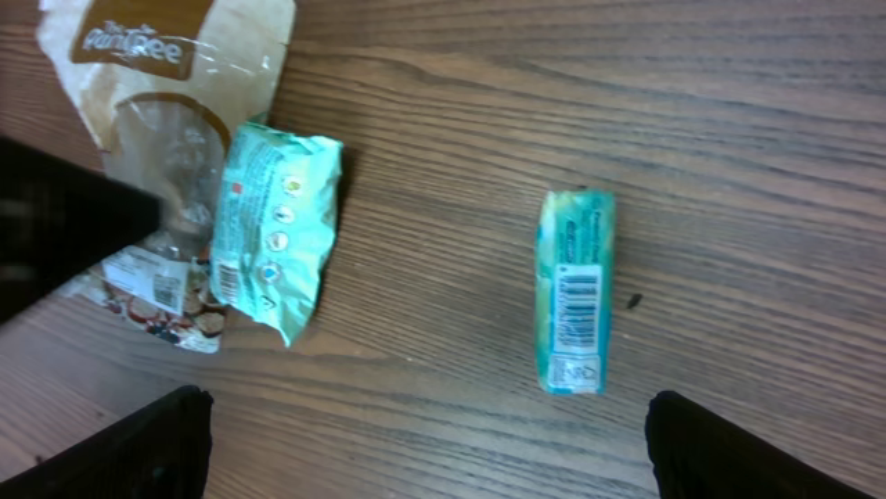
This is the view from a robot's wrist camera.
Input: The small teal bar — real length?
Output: Approximately 74mm
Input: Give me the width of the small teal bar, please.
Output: Approximately 27mm
